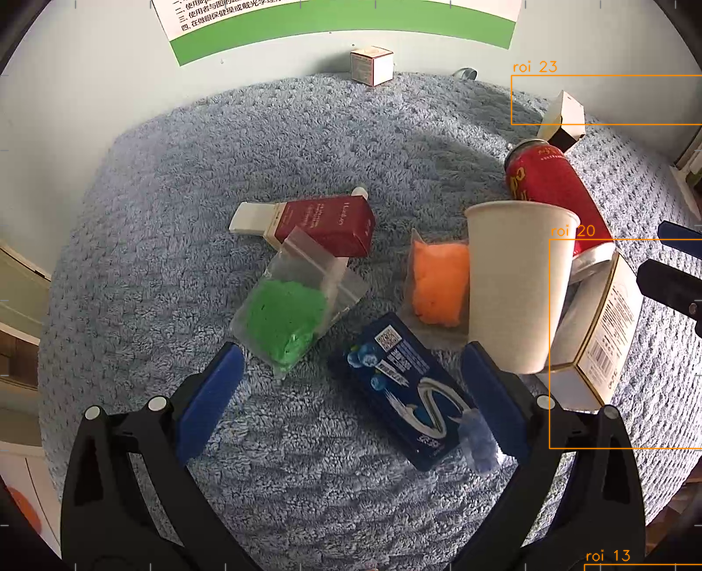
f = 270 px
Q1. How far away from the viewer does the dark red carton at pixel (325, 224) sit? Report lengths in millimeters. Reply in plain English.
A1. The dark red carton at pixel (325, 224) sits about 157 mm away.

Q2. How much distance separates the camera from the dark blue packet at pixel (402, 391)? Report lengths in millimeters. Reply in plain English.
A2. 136 mm.

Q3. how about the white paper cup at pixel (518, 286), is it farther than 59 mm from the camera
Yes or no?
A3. Yes

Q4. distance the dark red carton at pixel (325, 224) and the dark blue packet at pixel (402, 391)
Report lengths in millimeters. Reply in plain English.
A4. Best guess: 105 mm.

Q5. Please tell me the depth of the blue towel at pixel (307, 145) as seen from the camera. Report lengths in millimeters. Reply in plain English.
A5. I'd say 237 mm.

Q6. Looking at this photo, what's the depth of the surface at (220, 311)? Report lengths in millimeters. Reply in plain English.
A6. Close to 177 mm.

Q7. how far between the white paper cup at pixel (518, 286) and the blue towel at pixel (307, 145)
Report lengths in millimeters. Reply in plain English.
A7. Somewhere around 218 mm.

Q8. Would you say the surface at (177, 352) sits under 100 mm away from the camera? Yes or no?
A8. No

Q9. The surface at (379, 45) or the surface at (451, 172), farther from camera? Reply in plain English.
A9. Farther: the surface at (379, 45)

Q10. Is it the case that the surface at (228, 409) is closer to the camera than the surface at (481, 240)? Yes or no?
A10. No

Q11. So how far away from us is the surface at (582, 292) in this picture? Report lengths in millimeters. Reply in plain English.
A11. Close to 156 mm.

